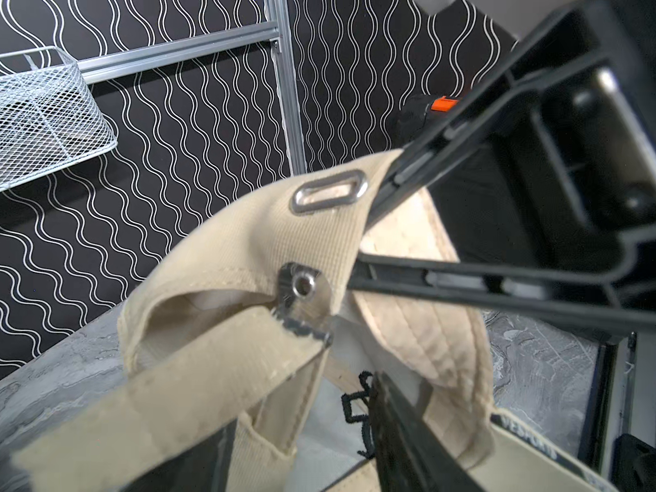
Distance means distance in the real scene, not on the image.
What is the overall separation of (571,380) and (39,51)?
84.1 centimetres

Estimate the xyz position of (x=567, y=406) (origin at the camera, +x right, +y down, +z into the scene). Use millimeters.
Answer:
(301, 190, 390)

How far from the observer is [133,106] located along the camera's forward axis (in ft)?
1.535

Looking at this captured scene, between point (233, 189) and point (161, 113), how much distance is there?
0.768 ft

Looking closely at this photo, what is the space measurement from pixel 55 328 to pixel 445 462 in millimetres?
711

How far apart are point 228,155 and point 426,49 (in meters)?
0.464

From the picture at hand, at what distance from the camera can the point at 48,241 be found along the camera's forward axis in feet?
1.441

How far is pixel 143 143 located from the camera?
50.1cm

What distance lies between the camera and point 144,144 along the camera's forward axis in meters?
0.504

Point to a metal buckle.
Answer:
(301, 293)

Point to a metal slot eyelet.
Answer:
[329,196]

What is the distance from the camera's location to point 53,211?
43.1 centimetres

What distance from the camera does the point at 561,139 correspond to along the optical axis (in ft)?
0.210

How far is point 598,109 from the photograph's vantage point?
0.058 m

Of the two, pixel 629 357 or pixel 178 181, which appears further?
pixel 178 181

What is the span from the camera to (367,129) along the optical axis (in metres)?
0.617

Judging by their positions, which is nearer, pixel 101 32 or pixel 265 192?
pixel 265 192

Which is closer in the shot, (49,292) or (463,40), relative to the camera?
(463,40)

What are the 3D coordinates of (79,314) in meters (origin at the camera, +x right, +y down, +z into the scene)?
(-0.503, 0.129, 0.517)
